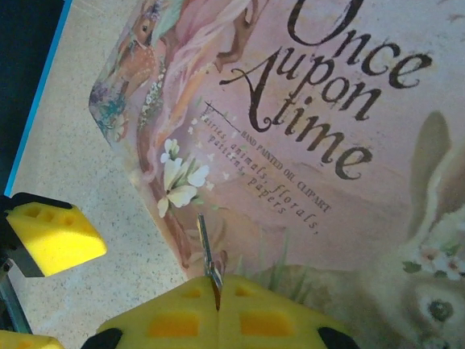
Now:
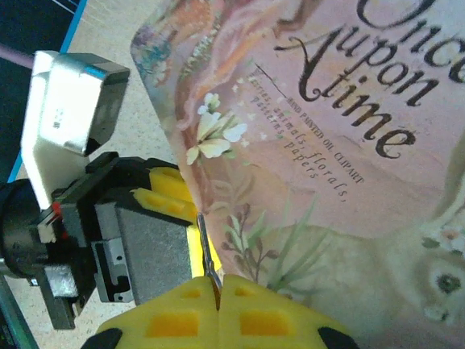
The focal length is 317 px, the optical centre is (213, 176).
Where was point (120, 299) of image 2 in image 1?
hidden
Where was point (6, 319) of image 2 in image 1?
[12, 319]
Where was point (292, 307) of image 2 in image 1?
on the gripper
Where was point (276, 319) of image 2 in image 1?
on the gripper
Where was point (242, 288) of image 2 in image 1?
on the gripper
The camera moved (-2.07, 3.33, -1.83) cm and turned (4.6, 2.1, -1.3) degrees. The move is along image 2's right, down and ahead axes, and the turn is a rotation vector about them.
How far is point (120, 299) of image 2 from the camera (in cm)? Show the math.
In image 1: hidden, so can't triangulate
Depth ≈ 17.1 cm
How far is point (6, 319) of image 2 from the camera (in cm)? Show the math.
In image 1: (12, 319)
Lens distortion: small
Without the rotation = (12, 319) rotated by (-4.6, -2.1, 1.3) degrees = (-17, 350)
Disparity in y = 350 - 319 = 31 px
Pixels from centre = 350 - 176 = 174 px
Depth = (focal length * move down - pixels from centre * move ahead) / disparity = (317 * 3.33 - 174 * (-1.83)) / 31 = (1055.61 - (-318.42)) / 31 = 1374.03 / 31 = 44.3 cm
